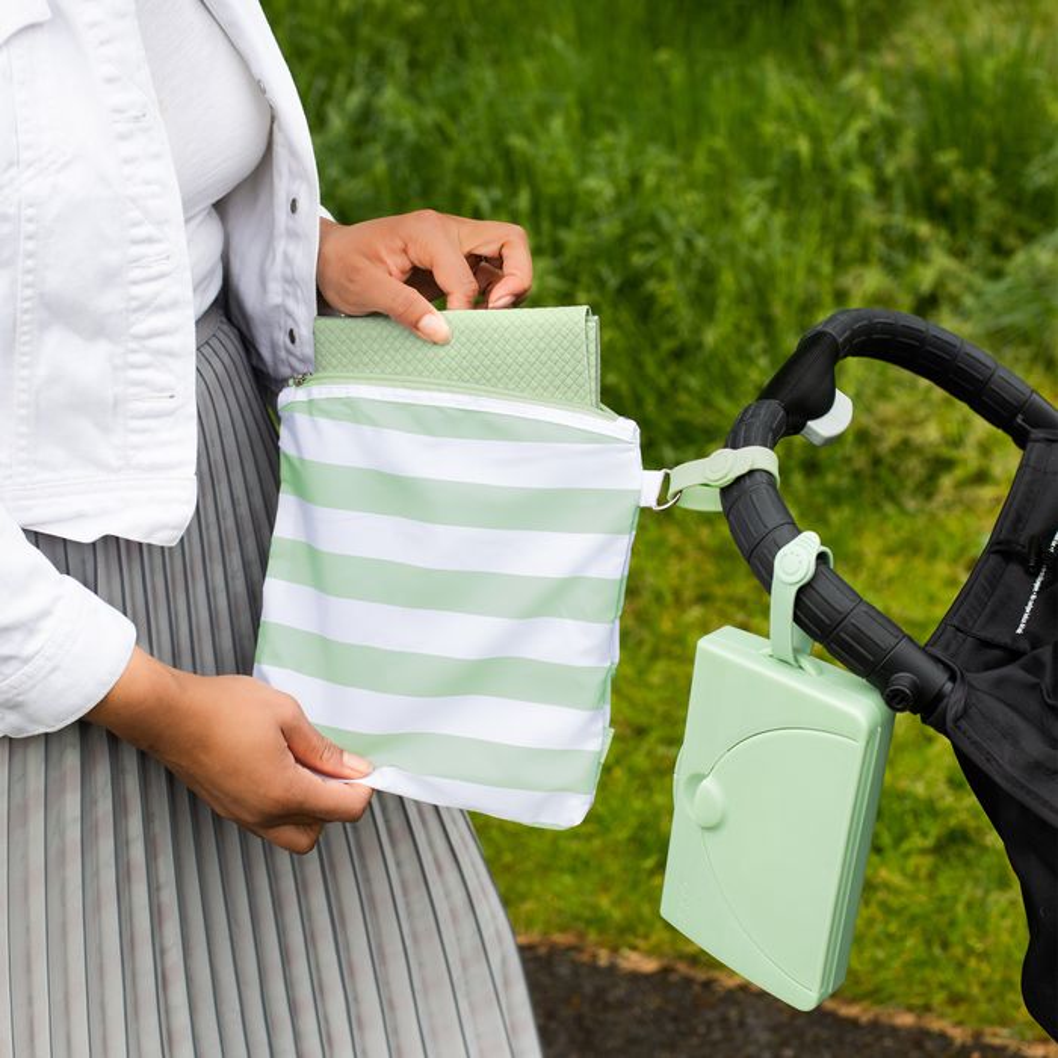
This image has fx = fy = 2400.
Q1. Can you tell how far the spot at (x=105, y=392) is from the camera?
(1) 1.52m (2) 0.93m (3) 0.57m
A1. (1)

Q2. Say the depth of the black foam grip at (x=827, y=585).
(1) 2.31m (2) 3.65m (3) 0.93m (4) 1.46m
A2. (4)

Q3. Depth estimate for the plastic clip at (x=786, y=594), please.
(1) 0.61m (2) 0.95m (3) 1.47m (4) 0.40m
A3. (3)

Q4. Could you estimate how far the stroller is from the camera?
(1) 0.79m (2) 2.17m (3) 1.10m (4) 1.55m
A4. (4)

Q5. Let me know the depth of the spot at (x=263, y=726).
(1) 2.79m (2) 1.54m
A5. (2)

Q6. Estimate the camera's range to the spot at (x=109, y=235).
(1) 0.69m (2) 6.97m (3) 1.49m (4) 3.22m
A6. (3)

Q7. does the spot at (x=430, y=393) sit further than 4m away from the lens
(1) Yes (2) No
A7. (2)

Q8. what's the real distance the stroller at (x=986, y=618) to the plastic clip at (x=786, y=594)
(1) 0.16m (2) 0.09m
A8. (1)

